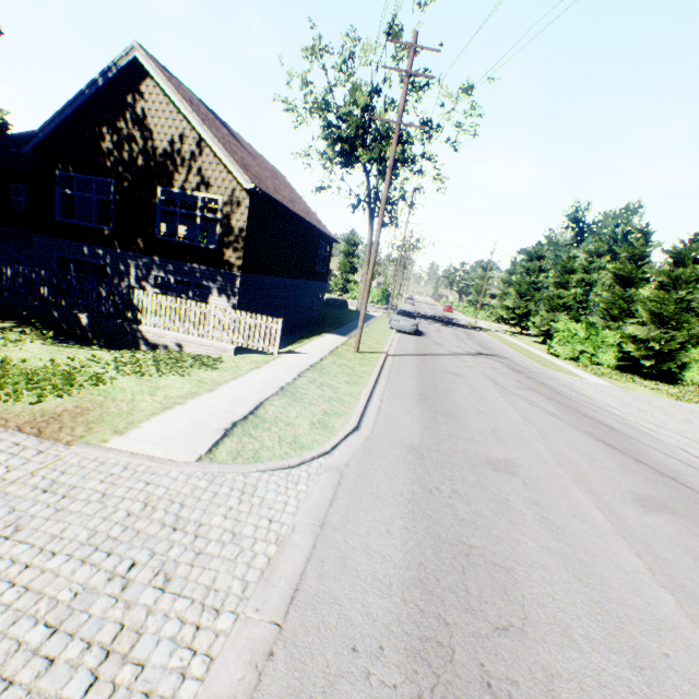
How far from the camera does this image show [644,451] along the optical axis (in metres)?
9.29

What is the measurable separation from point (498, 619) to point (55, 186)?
21.2 m

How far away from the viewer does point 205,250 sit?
1466 cm

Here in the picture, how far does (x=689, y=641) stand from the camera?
365cm

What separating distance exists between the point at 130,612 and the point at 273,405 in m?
4.78

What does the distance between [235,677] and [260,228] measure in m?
15.4

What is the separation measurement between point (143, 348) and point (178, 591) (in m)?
11.8

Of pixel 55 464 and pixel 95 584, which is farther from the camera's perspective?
pixel 55 464

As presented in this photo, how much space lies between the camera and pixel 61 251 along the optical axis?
52.1 ft

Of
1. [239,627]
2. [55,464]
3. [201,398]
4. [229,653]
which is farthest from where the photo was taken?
[201,398]

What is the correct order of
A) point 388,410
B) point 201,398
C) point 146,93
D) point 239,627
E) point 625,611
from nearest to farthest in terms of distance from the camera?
point 239,627
point 625,611
point 201,398
point 388,410
point 146,93

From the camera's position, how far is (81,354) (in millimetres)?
9000

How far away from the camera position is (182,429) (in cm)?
588

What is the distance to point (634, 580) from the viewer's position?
4.39m

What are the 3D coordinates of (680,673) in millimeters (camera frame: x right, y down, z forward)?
(3114, 3042, 3283)

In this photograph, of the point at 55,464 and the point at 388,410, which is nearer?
the point at 55,464

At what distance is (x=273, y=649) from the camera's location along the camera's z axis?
282 centimetres

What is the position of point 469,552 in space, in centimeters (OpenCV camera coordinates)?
(149, 252, 436)

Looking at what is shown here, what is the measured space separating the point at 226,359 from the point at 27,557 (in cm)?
779

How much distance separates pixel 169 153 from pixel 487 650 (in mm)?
17662

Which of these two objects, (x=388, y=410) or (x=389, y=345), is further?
(x=389, y=345)

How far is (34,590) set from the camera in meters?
2.91

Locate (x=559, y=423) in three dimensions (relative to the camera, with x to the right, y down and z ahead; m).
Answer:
(6.28, 2.20, 10.44)
